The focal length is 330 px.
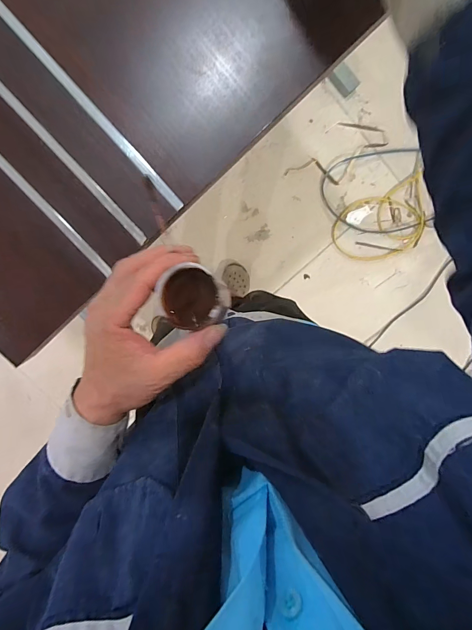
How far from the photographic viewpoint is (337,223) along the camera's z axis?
1.293m

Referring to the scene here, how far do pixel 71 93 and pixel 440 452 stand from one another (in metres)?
0.397

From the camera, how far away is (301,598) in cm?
16.7

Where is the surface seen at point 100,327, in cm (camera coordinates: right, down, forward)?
(-10.0, 0.8, 23.7)

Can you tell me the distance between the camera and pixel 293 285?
4.433 ft

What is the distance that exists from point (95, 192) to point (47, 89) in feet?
0.334

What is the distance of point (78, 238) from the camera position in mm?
327

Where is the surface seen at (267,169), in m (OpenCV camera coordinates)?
(0.112, -0.551, 1.229)

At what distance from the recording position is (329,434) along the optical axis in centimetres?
23.9

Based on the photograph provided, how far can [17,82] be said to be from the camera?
0.288m

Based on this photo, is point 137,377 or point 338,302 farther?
point 338,302

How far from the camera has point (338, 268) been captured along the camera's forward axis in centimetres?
134.5

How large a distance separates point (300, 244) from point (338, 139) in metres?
0.400

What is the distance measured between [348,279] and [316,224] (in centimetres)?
25.4

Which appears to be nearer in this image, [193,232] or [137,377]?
[137,377]

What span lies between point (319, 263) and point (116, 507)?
1226mm

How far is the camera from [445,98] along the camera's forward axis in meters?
0.237

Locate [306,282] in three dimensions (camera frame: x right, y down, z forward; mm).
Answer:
(271, -138, 1348)

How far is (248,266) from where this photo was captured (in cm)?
131.1

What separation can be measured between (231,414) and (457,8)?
30.4 centimetres

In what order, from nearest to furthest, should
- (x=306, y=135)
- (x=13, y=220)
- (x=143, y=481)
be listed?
(x=143, y=481), (x=13, y=220), (x=306, y=135)

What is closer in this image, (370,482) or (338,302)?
(370,482)

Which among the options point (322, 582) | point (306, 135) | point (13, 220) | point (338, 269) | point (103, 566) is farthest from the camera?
point (338, 269)
